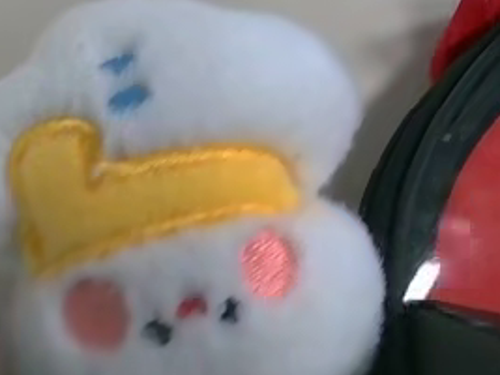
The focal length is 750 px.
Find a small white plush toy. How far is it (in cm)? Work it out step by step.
Position in the image: (143, 169)
Endpoints: (11, 294), (331, 172)
Apparent size = √((331 − 11)² + (294 − 172)²) = 342 px
Actual size ≈ 4.6 cm
Distance = focal length × actual size ÷ apparent size = 750 × 4.6 ÷ 342 = 10.1 cm
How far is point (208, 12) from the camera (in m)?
0.097
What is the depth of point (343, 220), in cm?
10.0
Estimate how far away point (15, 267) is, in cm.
10.0
